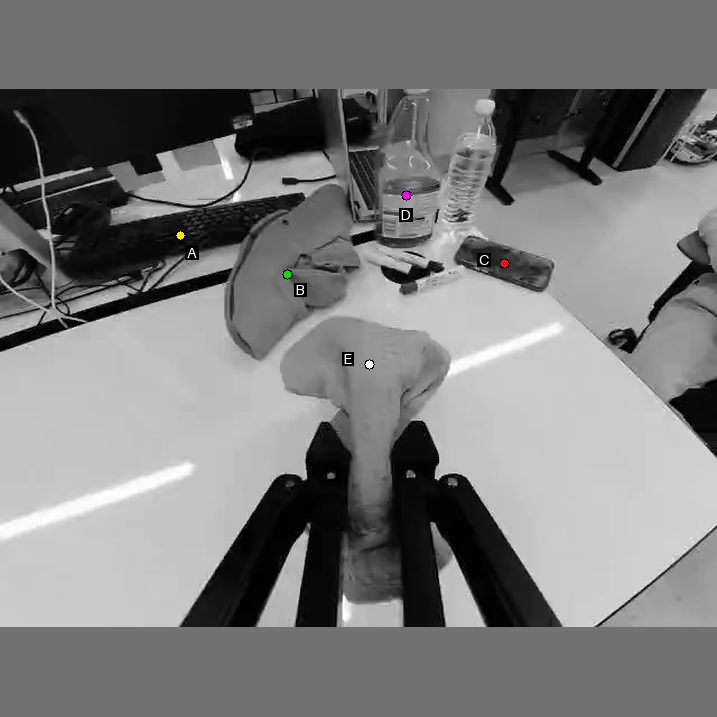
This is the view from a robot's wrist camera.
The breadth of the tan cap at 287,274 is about 28.2 cm.
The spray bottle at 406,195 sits 42.7 cm from the camera.
